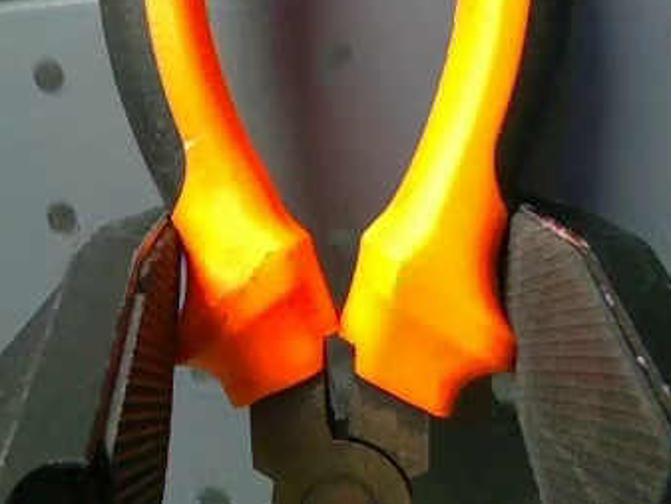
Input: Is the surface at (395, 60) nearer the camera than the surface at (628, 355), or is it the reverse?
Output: surface at (628, 355)
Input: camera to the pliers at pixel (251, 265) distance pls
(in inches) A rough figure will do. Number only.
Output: 3
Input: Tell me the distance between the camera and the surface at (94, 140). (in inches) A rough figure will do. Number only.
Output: 5
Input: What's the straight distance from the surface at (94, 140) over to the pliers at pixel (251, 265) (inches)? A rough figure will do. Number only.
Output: 2
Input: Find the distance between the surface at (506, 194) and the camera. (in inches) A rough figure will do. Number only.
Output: 4
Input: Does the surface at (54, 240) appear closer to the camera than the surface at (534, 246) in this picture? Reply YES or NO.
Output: NO
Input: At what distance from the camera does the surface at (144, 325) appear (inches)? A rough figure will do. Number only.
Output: 3
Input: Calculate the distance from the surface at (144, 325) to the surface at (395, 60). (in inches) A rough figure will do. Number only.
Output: 2
